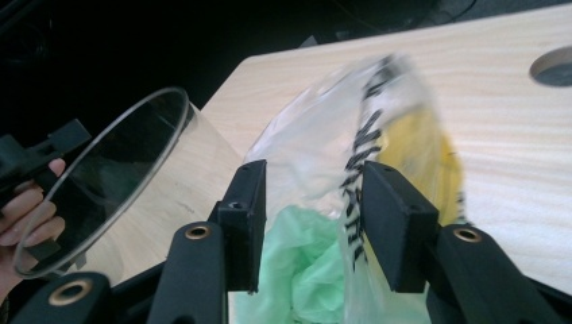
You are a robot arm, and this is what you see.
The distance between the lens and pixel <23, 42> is 78 centimeters.
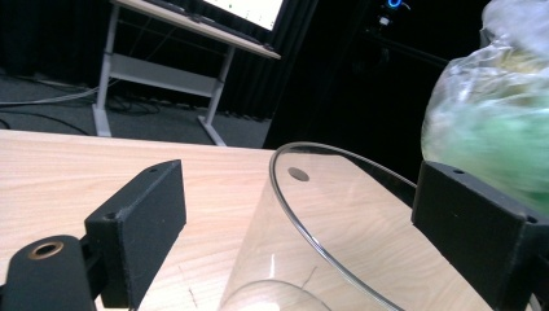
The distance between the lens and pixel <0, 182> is 27 centimeters.
